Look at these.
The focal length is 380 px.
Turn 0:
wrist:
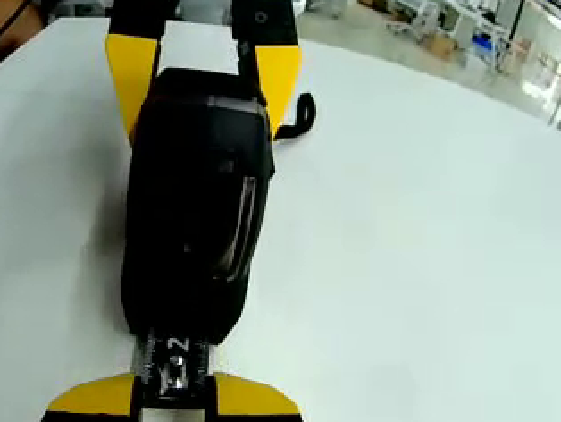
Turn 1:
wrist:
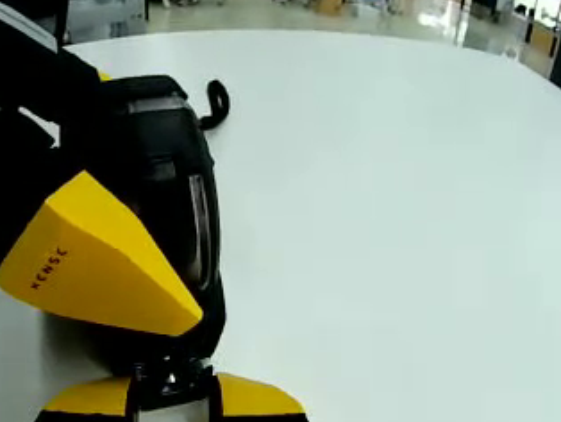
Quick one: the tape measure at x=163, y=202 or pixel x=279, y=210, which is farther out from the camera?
Pixel x=279, y=210
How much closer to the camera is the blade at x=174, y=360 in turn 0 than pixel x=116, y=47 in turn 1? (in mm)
274mm
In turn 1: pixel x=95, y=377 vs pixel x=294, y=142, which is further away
Pixel x=294, y=142
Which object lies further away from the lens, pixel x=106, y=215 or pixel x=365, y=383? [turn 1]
Pixel x=365, y=383
